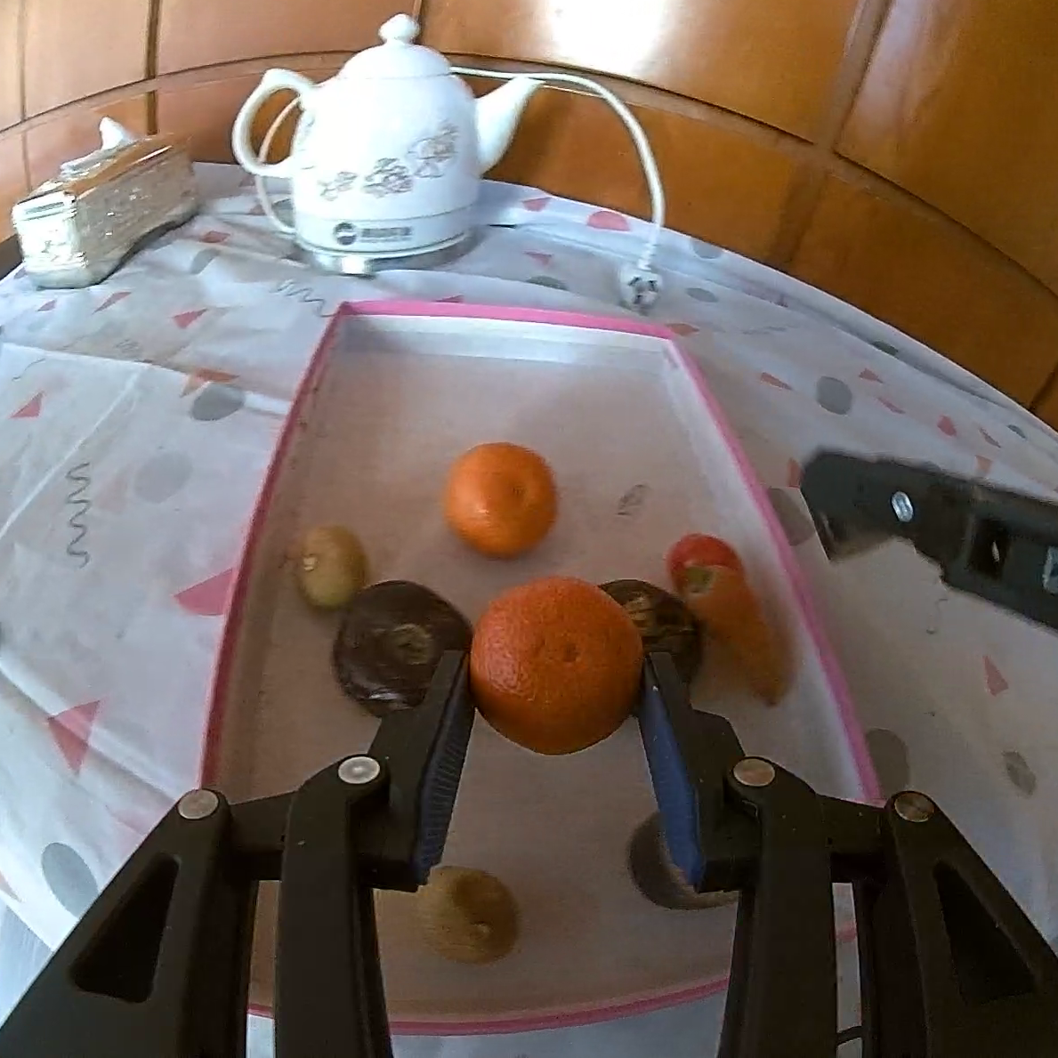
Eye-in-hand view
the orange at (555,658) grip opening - 4 centimeters
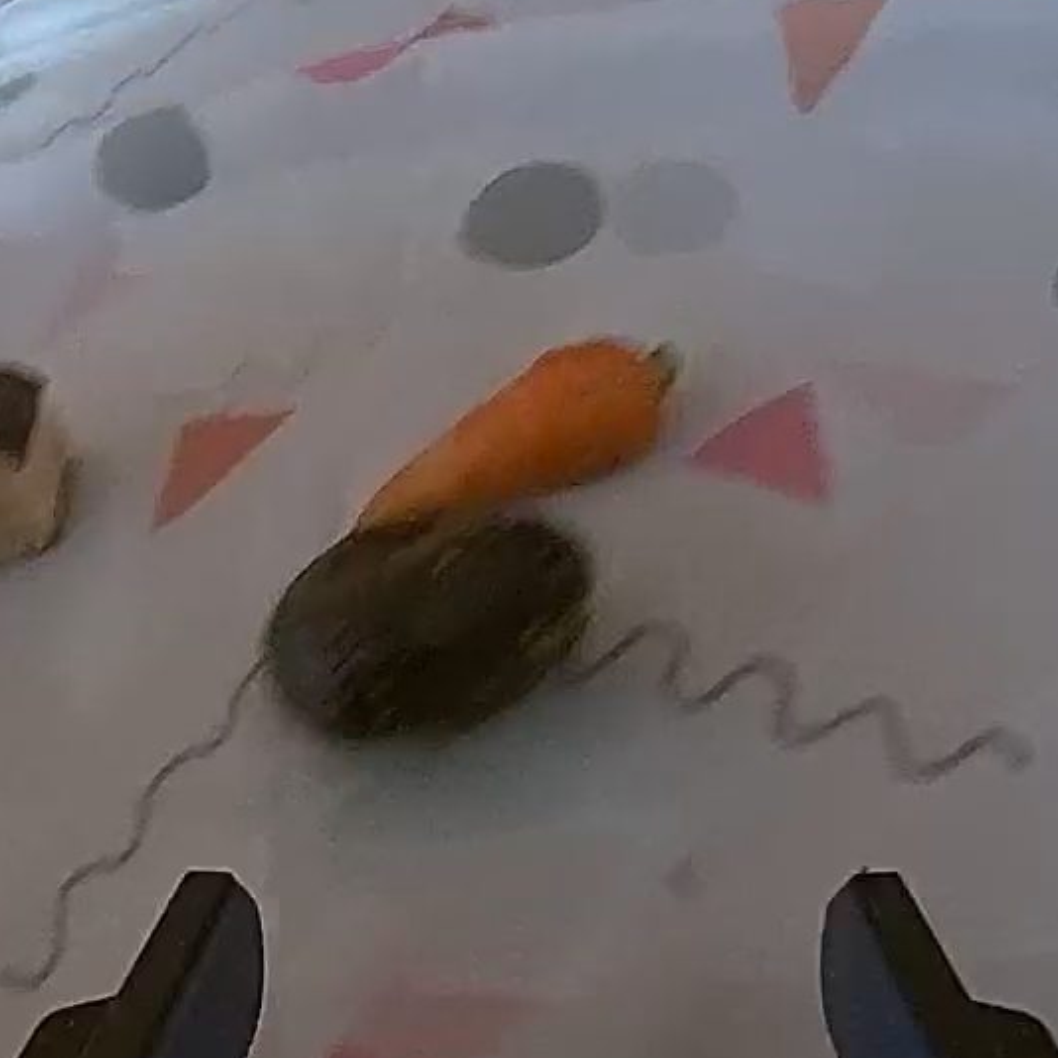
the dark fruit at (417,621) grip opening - 3 centimeters
